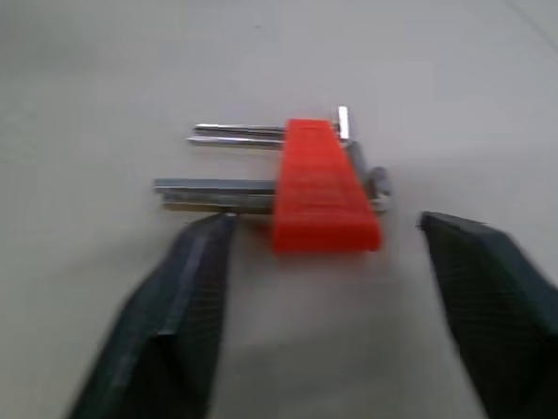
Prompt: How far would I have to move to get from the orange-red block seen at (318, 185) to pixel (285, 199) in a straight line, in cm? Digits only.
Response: 1.0

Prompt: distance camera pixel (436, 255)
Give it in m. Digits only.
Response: 0.092

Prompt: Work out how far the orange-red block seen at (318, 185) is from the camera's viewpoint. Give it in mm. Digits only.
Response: 104

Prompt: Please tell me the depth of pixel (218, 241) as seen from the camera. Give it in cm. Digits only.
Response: 8.4

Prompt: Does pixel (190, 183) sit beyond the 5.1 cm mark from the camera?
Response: yes

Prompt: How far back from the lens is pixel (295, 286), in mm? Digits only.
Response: 104

